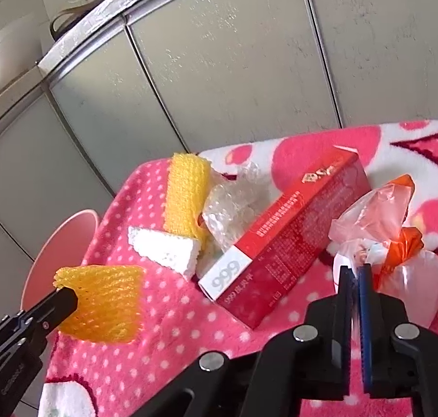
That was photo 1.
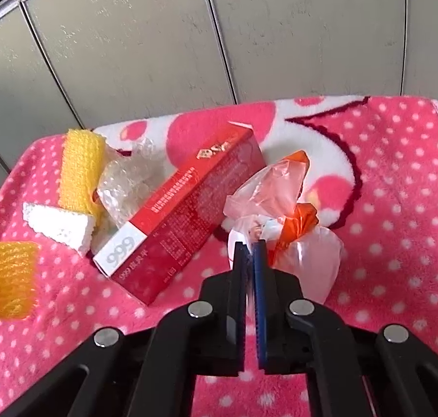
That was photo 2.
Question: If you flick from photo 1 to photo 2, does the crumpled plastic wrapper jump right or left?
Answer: left

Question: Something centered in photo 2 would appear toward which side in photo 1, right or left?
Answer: right

